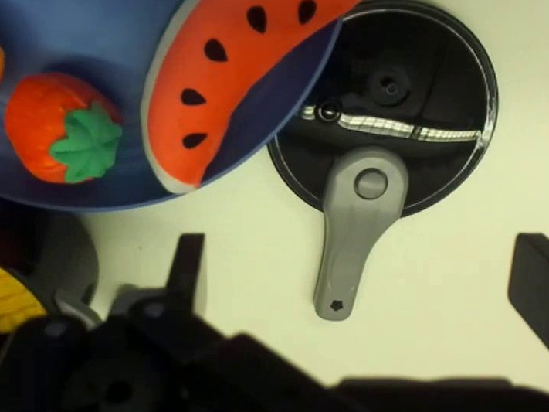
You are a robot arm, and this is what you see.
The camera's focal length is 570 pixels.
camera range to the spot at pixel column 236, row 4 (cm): 22
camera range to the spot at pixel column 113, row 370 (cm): 11
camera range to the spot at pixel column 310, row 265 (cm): 35
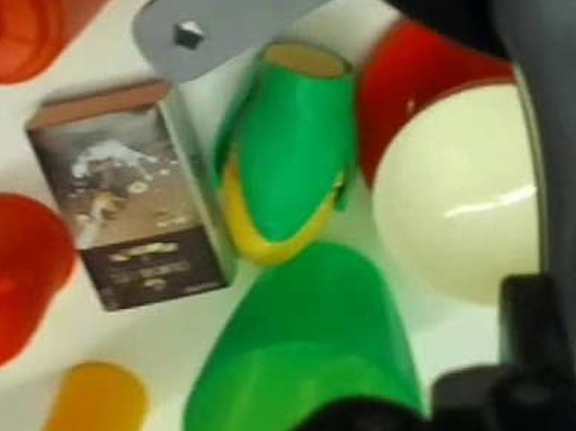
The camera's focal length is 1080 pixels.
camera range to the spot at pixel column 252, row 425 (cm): 34
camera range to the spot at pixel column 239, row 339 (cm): 35
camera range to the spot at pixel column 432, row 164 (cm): 34
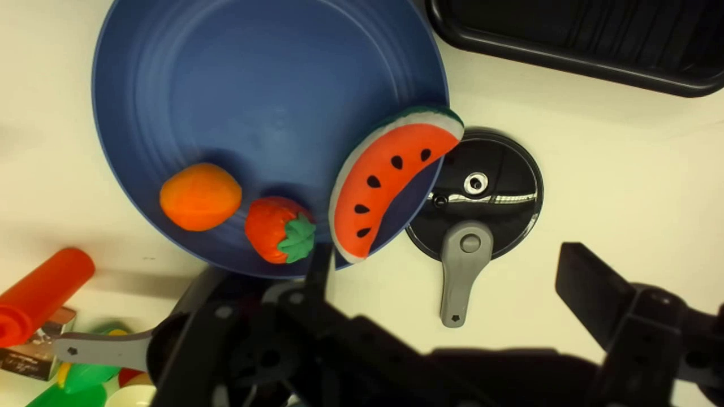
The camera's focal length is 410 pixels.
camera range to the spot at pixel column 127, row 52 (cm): 29
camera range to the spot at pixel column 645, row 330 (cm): 9
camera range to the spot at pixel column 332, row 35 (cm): 31
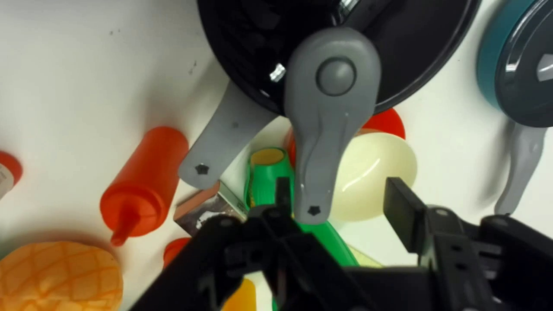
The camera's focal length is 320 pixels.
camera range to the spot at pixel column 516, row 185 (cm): 28
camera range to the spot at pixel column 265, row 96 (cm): 14
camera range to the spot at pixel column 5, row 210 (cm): 26
